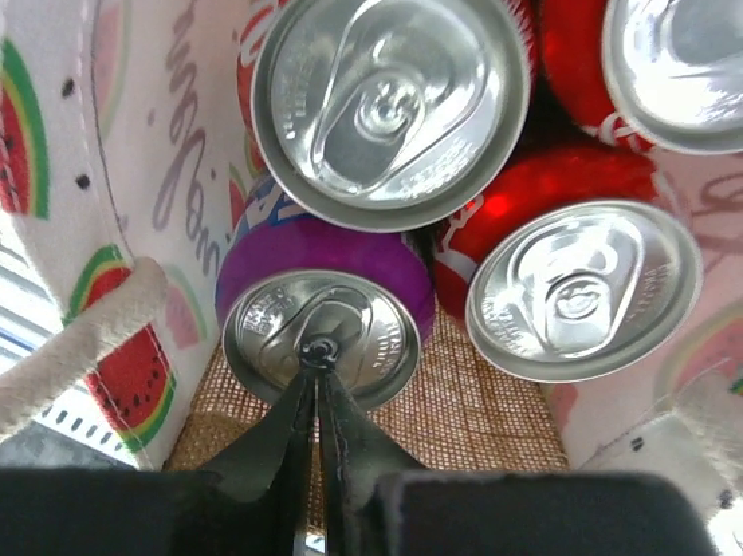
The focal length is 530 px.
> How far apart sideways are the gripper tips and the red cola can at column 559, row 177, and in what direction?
The left-right offset of the red cola can at column 559, row 177 with respect to the end effector is 5.3 cm right.
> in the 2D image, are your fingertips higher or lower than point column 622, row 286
In the 2D image, the fingertips appear lower than point column 622, row 286.
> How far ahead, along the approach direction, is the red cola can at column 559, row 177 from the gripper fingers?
To be level with the red cola can at column 559, row 177, the gripper must still advance 1.3 cm.
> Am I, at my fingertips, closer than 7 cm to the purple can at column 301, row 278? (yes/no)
Yes
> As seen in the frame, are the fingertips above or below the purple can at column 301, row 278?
The fingertips appear below the purple can at column 301, row 278 in the frame.
